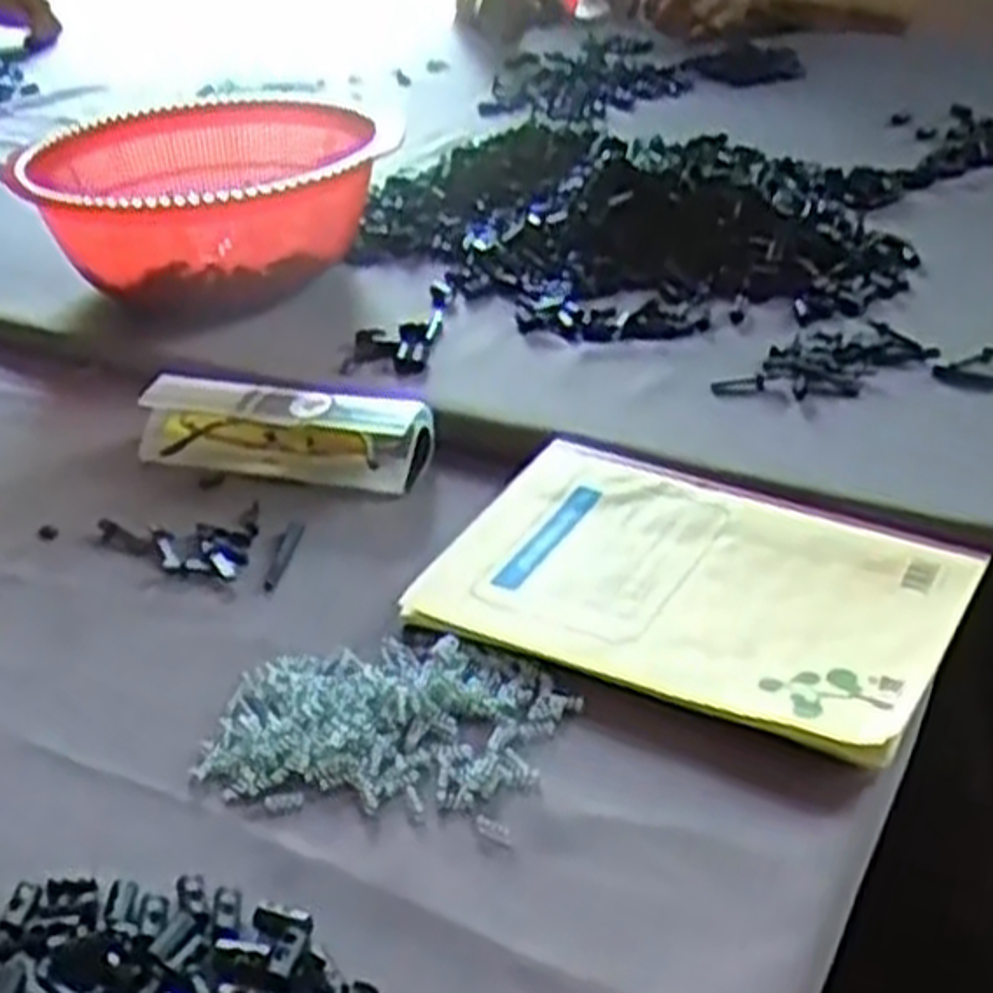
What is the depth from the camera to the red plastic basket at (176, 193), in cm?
86.3
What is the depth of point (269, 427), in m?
0.663
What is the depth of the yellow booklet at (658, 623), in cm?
54.8
